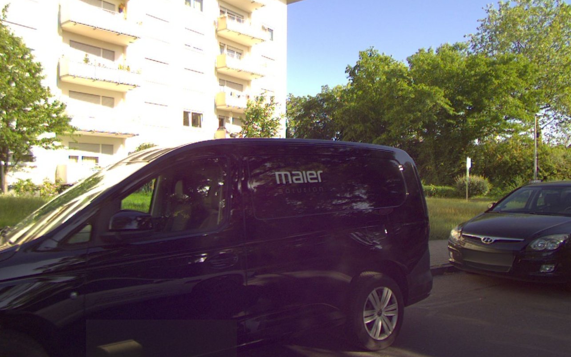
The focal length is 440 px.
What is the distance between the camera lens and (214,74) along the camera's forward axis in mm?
32996

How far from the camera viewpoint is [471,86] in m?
32.4

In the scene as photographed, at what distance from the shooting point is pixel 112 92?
25.9 metres

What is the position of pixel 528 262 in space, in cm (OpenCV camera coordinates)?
(317, 105, 607)

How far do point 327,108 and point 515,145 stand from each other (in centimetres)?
1849

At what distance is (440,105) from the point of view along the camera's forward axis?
31880 millimetres

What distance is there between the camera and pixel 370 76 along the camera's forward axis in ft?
142

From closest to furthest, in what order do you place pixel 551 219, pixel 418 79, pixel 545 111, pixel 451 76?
pixel 551 219, pixel 451 76, pixel 418 79, pixel 545 111

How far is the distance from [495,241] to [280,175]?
165 inches

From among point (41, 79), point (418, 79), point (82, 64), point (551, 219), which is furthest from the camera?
point (418, 79)

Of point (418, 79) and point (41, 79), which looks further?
point (418, 79)

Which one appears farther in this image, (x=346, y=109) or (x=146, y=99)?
(x=346, y=109)

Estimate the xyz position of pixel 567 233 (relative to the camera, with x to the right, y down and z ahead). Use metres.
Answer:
(3.65, 0.68, 6.07)

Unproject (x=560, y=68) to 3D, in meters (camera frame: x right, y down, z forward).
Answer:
(19.14, -7.42, 32.29)

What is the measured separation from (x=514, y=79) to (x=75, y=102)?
2819 cm

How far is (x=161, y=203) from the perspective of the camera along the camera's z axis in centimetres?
441

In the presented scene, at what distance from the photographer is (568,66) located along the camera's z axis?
32.2 meters

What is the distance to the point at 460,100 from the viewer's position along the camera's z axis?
32.5 m

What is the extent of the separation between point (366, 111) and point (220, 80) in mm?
13923

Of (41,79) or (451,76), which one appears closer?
(41,79)

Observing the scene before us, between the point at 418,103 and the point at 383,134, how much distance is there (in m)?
7.14

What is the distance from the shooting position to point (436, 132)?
3425cm

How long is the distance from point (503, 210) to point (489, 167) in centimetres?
2782
